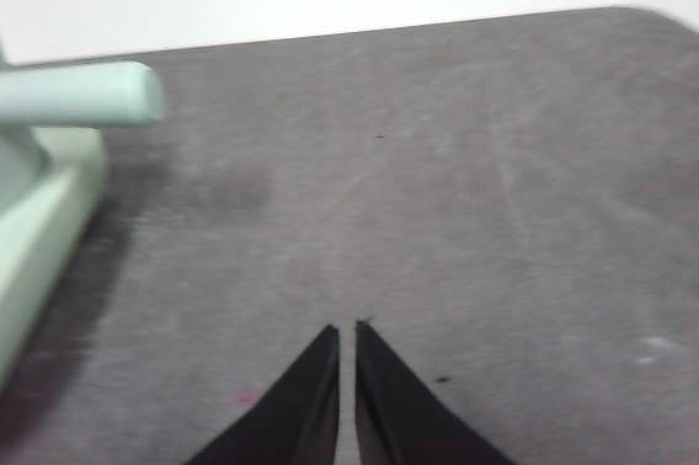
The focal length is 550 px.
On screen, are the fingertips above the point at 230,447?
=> Yes.
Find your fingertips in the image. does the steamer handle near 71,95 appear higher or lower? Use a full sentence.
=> In the image, the steamer handle near 71,95 appears higher than the fingertips.
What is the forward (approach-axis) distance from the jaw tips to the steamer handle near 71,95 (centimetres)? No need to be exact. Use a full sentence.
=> The forward offset of the steamer handle near 71,95 from the gripper's fingertips along the gripper's axis is 16 cm.
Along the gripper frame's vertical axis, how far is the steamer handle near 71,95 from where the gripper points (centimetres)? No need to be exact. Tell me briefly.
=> The gripper should go 3 cm up.
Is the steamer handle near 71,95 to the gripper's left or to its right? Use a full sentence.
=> The steamer handle near 71,95 is positioned to the gripper's left.
